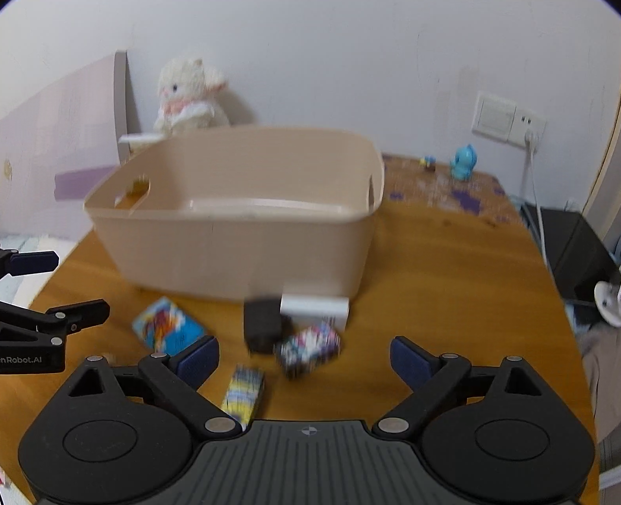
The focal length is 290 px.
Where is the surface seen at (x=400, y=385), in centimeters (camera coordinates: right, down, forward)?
(7.8, 11.3, 22.6)

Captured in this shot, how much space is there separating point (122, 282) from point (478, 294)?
43.3 cm

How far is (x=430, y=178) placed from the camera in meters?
0.513

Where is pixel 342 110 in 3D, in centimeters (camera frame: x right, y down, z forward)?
(6.6, -29.0, 55.0)

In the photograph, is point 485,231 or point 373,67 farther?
point 373,67

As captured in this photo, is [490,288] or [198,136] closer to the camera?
[490,288]

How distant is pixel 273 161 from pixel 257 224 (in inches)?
8.15

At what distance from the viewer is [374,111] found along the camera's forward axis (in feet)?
1.764

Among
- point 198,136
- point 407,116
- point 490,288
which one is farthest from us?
point 407,116

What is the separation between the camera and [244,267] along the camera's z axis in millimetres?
237

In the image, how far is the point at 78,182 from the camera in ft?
2.097

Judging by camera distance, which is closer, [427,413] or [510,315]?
[427,413]

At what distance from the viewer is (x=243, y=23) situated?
447mm

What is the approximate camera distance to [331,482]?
4.0 centimetres

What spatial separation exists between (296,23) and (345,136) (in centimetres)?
31.8

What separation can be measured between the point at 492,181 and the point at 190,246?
0.587 metres

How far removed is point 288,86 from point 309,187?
288mm

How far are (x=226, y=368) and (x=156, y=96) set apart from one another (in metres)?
0.661

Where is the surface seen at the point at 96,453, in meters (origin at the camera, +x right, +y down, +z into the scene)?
(-0.043, 0.039, 0.036)

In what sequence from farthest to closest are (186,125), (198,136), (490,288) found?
(186,125)
(198,136)
(490,288)

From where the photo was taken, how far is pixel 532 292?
0.301 metres

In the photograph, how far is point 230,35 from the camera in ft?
1.530

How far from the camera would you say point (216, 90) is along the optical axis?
1.561 feet
